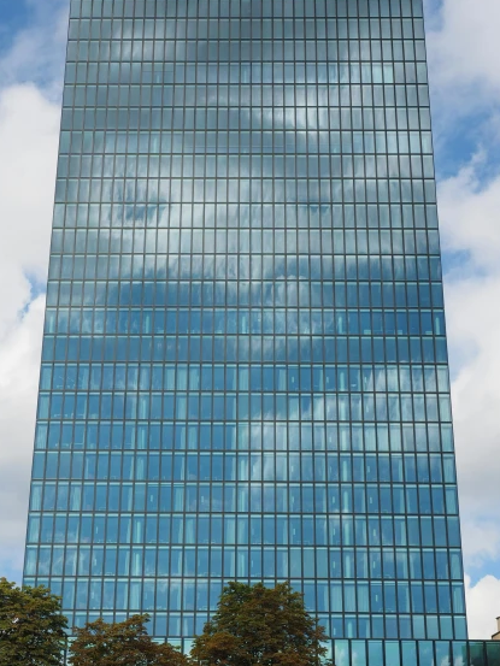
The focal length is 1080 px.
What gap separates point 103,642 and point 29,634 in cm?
493

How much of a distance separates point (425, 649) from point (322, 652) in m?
19.1

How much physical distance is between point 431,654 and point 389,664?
3.13 metres

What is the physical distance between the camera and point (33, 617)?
65.6 m

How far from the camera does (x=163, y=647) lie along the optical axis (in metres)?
63.3

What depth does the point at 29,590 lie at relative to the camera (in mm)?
67420

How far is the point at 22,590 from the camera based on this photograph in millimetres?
68965

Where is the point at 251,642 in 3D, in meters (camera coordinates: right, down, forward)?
(0.07, 17.36, 60.26)

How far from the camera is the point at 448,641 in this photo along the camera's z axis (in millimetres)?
77638

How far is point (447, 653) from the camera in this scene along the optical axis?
255ft

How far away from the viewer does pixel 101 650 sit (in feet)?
208

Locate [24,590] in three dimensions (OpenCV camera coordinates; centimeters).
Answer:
(-1423, 1630, 6773)

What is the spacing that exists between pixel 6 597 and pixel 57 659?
6.53 metres

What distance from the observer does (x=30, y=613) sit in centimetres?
6573

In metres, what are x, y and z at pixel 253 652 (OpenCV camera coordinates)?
(0.20, 17.95, 60.44)

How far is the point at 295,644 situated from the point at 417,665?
20.8 metres

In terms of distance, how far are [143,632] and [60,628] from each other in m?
6.78

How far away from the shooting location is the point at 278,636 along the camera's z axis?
197 ft
